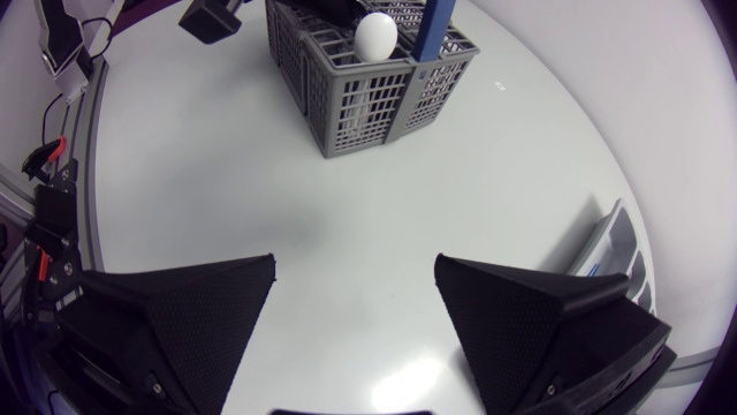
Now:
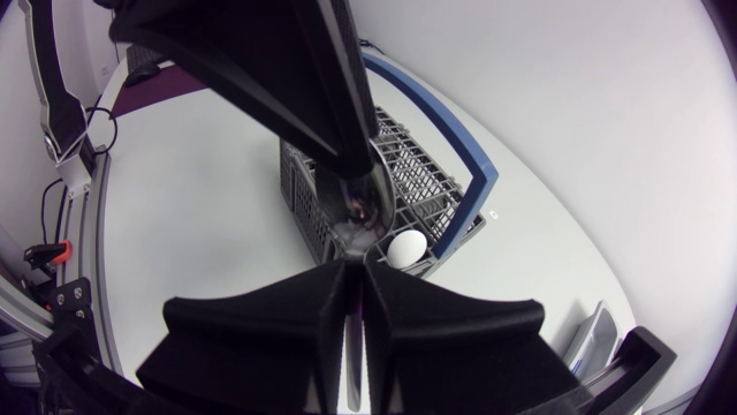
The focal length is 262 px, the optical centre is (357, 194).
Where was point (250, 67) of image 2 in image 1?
moved
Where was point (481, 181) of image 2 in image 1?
out of view
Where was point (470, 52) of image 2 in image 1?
out of view
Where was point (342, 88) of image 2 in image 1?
moved
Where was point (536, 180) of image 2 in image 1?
[547, 72]
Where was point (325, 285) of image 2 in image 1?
on the gripper
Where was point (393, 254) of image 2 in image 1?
[360, 41]
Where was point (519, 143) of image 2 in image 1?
[530, 35]
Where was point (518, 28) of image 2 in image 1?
out of view
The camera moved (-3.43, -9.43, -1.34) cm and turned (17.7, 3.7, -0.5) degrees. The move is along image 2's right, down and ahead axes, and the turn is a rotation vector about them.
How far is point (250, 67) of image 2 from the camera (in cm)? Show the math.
Match in image 1: it moved, so can't triangulate
Estimated depth ≈ 6.2 cm
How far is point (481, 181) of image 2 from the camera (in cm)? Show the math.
Match in image 1: out of view, so can't triangulate
Estimated depth ≈ 15.3 cm
